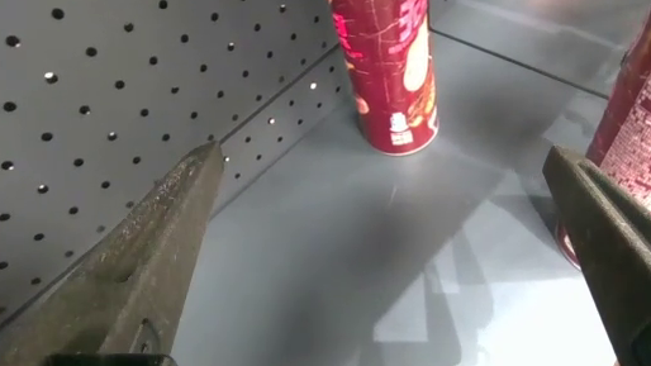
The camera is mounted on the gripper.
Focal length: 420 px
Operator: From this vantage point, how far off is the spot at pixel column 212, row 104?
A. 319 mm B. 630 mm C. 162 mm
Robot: A
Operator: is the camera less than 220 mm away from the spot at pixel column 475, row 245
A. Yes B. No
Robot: B
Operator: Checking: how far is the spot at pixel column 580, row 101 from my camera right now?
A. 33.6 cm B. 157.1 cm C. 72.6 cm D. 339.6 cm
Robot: A
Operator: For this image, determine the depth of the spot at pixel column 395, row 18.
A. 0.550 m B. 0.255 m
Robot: B
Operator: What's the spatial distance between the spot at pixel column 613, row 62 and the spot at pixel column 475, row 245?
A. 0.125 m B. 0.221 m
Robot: B
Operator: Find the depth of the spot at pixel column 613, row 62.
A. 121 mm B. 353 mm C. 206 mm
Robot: B
